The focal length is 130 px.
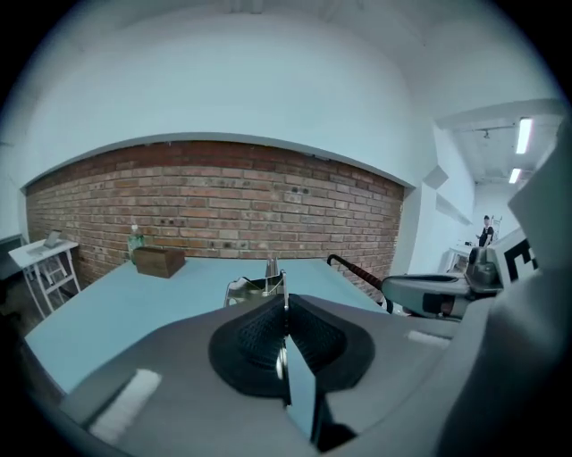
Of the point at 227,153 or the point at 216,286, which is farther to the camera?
the point at 227,153

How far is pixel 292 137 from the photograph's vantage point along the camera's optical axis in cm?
59.4

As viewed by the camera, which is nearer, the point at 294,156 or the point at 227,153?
the point at 227,153

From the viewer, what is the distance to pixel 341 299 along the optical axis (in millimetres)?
470

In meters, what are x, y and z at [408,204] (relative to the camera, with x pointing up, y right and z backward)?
(0.213, 1.143, -0.980)

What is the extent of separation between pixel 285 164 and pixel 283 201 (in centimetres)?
21.6

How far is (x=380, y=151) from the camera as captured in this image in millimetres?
736

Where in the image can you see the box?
[160, 261]

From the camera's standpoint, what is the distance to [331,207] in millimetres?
854

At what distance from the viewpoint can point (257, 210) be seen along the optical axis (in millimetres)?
747

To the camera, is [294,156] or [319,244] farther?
[319,244]

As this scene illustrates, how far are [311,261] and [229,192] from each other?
0.64 m

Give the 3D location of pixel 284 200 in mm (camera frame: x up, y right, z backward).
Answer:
(160, -4, -774)

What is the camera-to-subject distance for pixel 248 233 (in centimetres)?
75.5

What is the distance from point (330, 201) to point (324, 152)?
310mm

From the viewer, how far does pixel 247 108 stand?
1.685 feet

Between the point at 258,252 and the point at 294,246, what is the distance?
22.3 cm

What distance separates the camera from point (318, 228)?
858 millimetres
